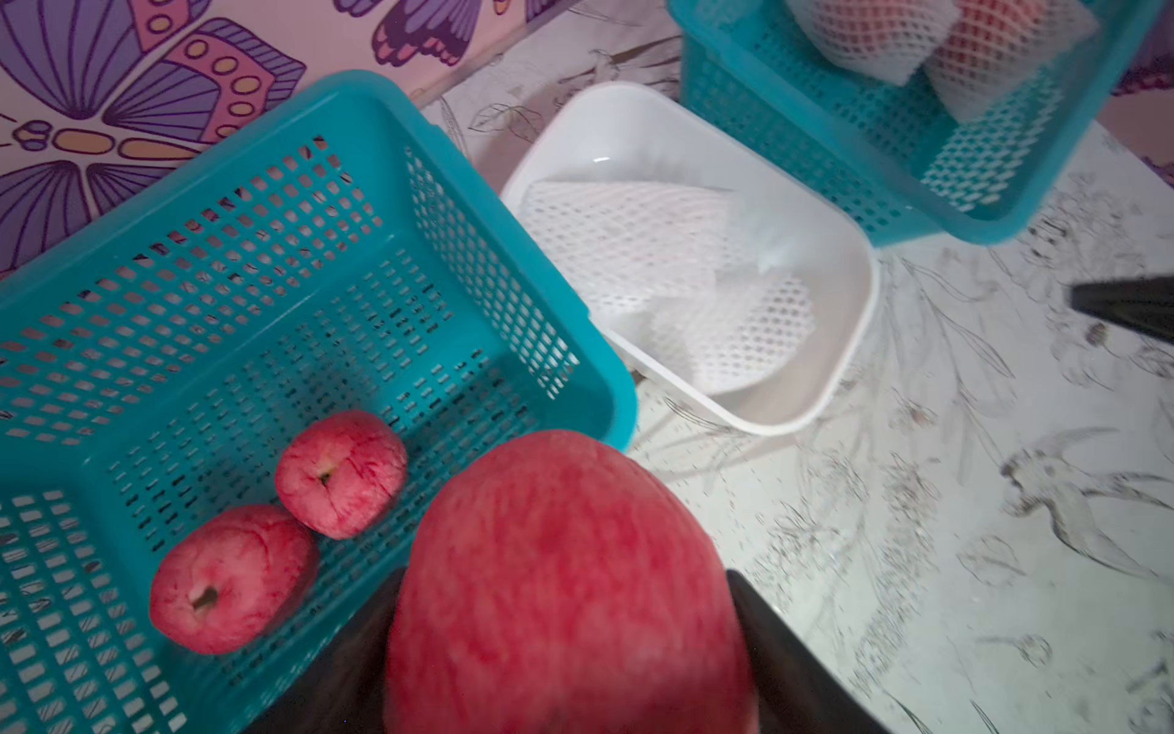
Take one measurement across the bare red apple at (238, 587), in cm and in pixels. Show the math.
Actual size ≈ 6.5 cm
Edges: (194, 531), (271, 629)
Size in pixels = sqrt((271 - 194)^2 + (629 - 531)^2) = 125 px
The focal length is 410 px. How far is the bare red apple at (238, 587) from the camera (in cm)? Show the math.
Distance = focal length * actual size / size in pixels = 410 * 6.5 / 125 = 21.3 cm
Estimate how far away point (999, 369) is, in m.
0.333
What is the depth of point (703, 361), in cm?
26.5
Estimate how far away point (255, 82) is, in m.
0.288
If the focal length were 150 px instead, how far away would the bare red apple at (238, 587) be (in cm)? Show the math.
Distance = focal length * actual size / size in pixels = 150 * 6.5 / 125 = 7.8 cm
